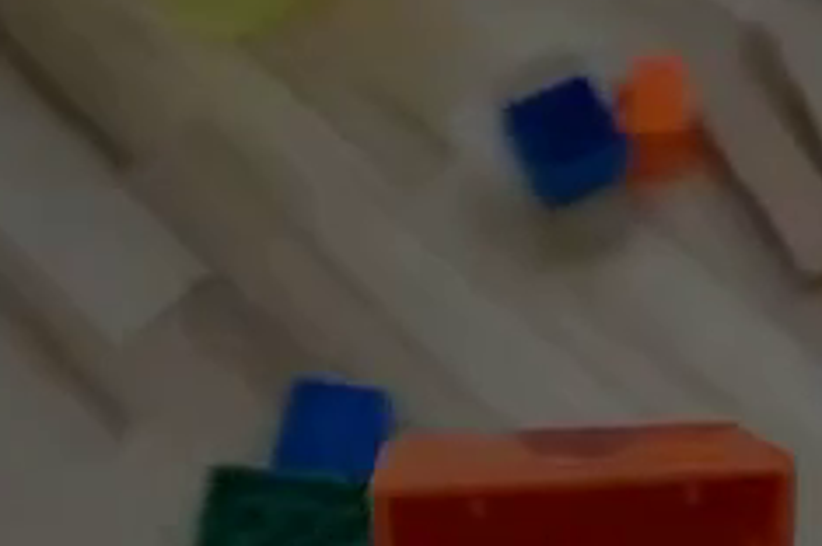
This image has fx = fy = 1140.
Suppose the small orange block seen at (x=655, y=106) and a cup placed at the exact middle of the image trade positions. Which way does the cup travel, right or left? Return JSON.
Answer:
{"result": "right"}
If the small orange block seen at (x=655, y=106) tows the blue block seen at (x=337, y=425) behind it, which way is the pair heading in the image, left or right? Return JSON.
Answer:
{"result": "right"}
